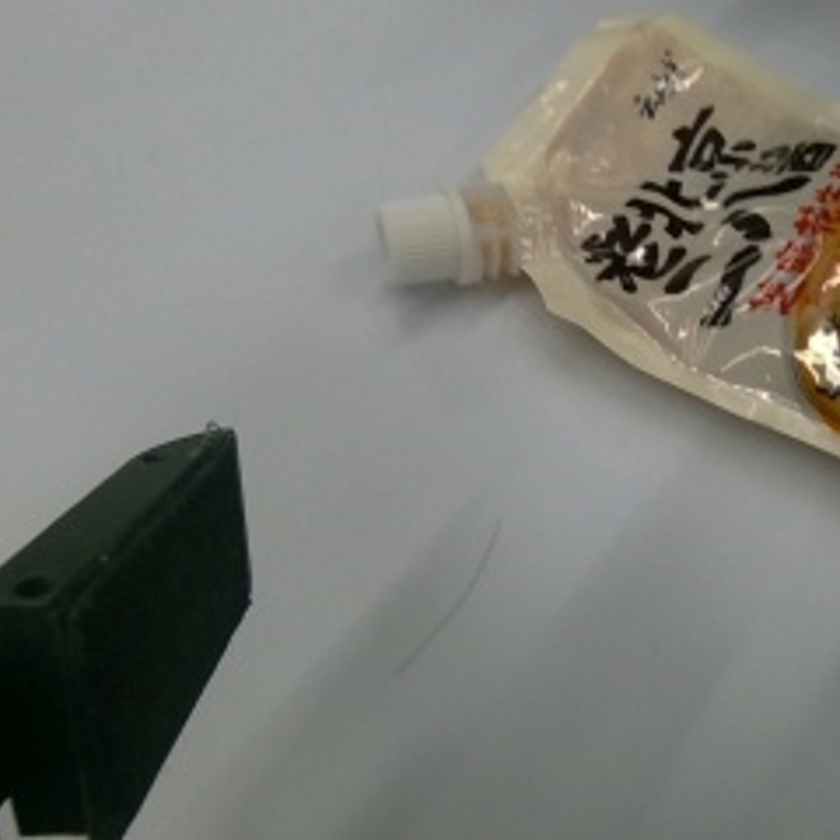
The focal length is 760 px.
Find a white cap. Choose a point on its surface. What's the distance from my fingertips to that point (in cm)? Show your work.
Where the fingertips would meet: at (551, 470), depth: about 11.4 cm
White cap: at (428, 232), depth: about 15.6 cm
Forward = object depth - fingertip depth = 15.6 - 11.4 = 4.2 cm
Right of the fingertips: about -2.1 cm
Down from the fingertips: about -4.6 cm
Straight-line distance = sqrt(forward^2 + right^2 + down^2) = sqrt(4.2^2 + (-2.1)^2 + (-4.6)^2) = 6.6 cm
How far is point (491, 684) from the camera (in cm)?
12.4
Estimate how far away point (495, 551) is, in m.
0.136
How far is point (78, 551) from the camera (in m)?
0.067
